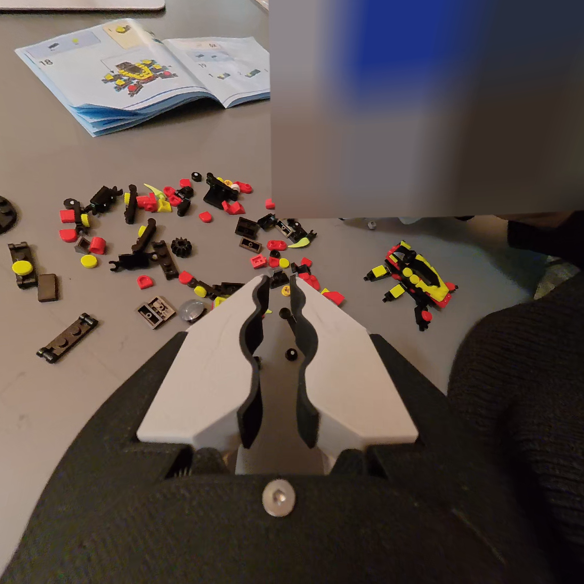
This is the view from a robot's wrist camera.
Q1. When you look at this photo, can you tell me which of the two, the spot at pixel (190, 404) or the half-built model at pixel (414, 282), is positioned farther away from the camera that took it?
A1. The half-built model at pixel (414, 282)

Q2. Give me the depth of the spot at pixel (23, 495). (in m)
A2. Approximately 0.110 m

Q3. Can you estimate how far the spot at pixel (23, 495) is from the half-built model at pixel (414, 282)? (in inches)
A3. Approximately 10.4 in

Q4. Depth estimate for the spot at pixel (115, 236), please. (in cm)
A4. Approximately 18.1 cm

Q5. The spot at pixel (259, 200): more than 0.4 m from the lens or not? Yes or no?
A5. No

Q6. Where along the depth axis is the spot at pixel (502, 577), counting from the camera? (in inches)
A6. Approximately 1.6 in

